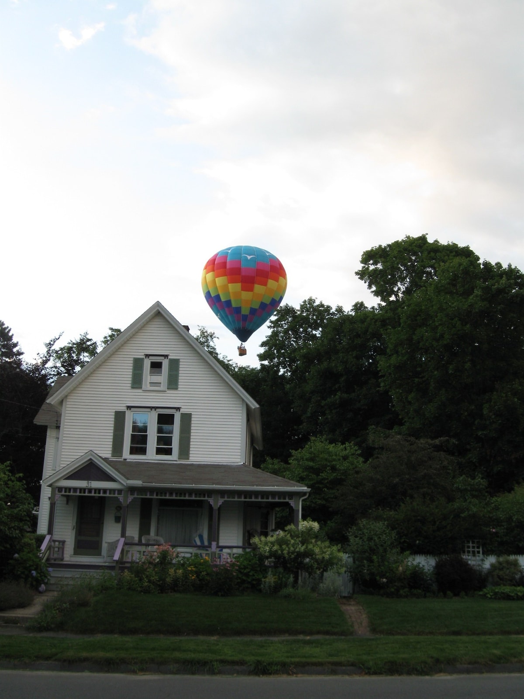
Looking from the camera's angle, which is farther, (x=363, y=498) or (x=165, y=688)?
(x=363, y=498)

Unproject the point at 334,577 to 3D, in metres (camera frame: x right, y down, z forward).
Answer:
(2.07, 6.54, 19.17)

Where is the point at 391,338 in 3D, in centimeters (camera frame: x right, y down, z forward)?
(778, -67, 4000)

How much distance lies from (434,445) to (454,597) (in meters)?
13.6

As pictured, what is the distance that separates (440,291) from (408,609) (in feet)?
82.2

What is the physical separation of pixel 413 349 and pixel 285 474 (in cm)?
1154

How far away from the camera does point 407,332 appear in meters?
39.3

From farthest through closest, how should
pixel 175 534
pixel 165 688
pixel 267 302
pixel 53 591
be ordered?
pixel 267 302 > pixel 175 534 > pixel 53 591 > pixel 165 688

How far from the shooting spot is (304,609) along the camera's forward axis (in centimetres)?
1641

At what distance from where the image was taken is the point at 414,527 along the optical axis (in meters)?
21.1

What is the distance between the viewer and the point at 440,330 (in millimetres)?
36438

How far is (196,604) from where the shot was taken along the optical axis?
16.5 meters

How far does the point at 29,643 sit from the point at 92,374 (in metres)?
14.5

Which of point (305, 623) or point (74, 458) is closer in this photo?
point (305, 623)

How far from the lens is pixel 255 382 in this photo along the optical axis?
5531cm

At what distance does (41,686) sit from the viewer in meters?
10.1

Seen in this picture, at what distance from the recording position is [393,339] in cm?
3972

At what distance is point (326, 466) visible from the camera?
30.1 meters

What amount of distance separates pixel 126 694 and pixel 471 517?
14.7 metres

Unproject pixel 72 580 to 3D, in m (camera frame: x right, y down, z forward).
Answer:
(-5.40, 6.58, 19.00)

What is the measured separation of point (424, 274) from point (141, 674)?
129 ft

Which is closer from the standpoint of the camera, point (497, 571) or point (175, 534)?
point (497, 571)

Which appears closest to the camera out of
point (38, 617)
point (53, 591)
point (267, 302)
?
point (38, 617)
